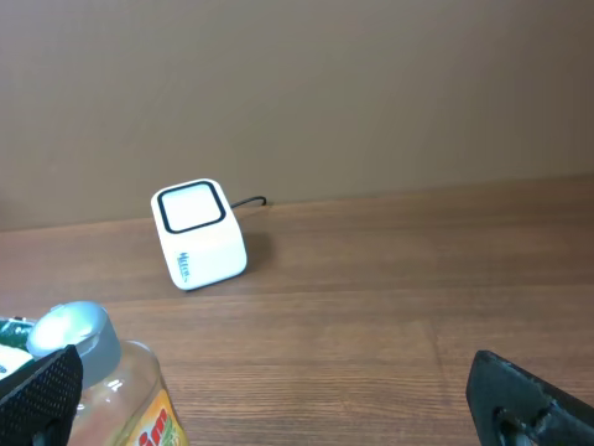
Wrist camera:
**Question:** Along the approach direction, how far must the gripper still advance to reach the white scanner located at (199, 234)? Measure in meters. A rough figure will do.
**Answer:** 0.33 meters.

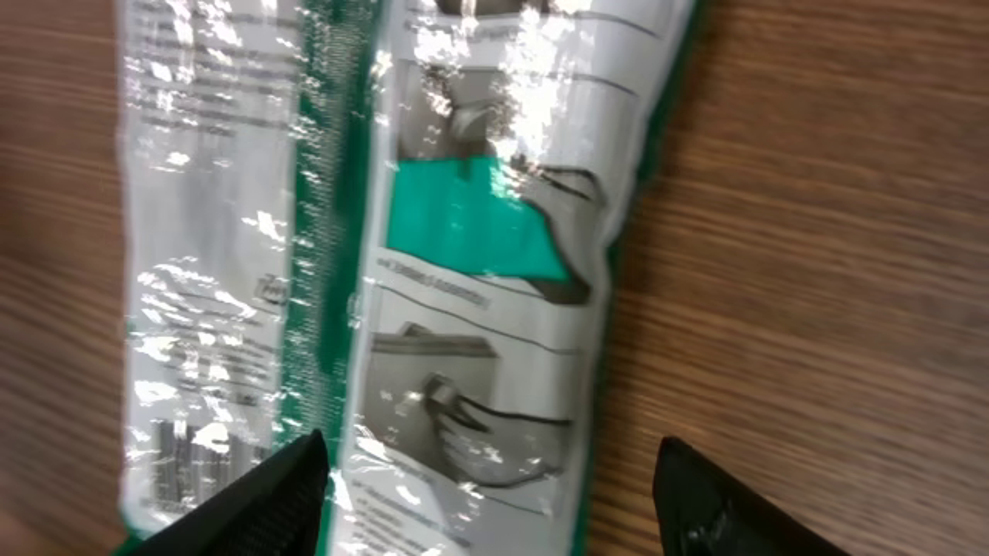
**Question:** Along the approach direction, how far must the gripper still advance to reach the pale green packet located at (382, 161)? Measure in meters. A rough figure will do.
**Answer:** 0.03 meters.

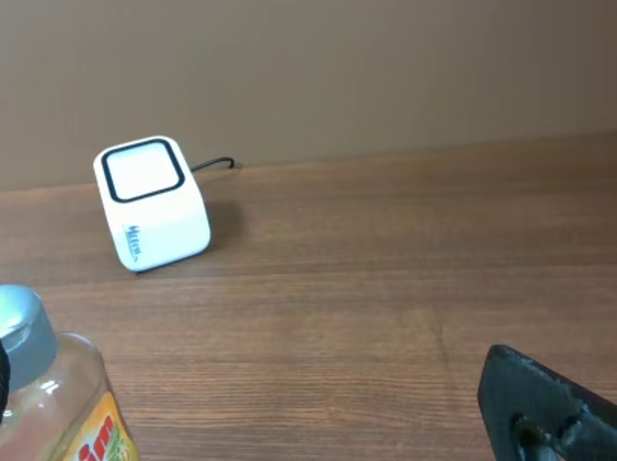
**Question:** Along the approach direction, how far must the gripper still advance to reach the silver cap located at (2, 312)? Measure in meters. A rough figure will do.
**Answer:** 0.06 meters.

